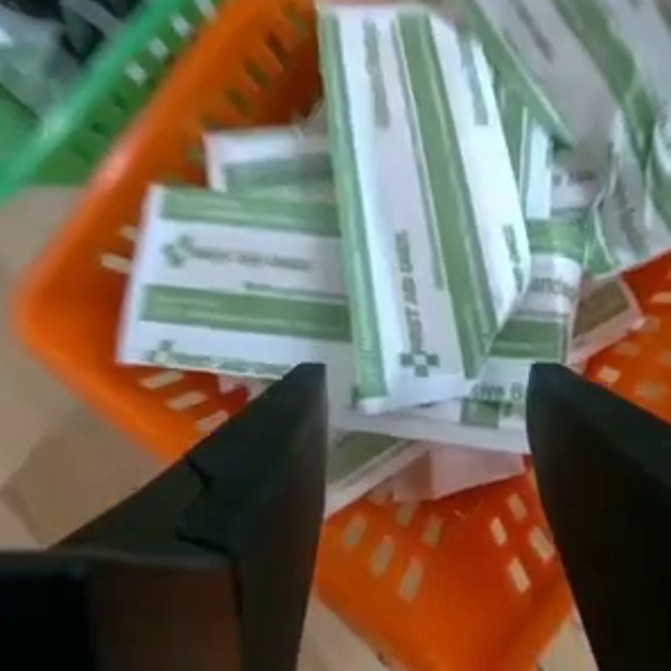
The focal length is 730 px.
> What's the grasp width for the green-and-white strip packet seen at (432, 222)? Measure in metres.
0.033 metres.
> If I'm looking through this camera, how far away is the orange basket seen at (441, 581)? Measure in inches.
5.4 inches.
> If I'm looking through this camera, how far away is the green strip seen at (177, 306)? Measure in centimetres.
13.5 centimetres.
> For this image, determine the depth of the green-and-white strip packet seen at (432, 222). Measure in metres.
0.132 metres.
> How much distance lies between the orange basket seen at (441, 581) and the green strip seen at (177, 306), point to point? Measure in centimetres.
7.2 centimetres.
